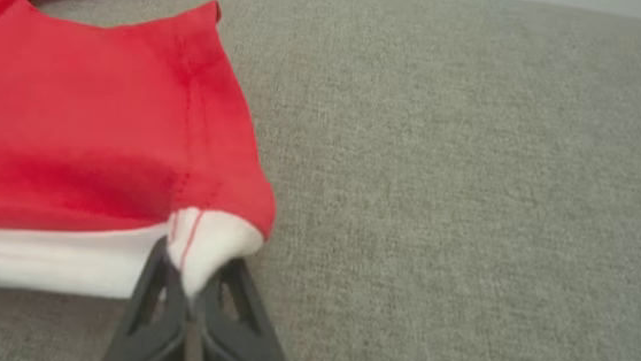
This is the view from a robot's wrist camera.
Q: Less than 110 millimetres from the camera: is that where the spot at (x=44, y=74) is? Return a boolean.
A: false
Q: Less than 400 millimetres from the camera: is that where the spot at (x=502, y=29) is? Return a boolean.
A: true
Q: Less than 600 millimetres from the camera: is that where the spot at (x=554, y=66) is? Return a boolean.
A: true
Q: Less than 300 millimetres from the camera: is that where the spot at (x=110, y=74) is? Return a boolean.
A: true
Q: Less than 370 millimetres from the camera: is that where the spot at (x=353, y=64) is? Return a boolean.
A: true
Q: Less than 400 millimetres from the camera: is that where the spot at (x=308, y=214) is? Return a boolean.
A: true
